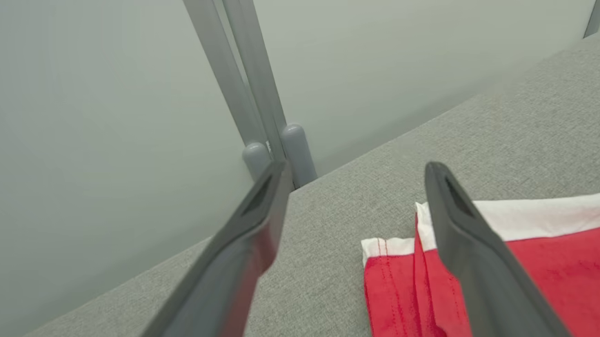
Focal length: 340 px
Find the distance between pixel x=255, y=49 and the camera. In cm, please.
46.4

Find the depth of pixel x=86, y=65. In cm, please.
39.9

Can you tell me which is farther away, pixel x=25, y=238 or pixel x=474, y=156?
pixel x=25, y=238

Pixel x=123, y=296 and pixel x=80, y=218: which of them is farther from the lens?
pixel x=80, y=218

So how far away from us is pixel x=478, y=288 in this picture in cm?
6.7

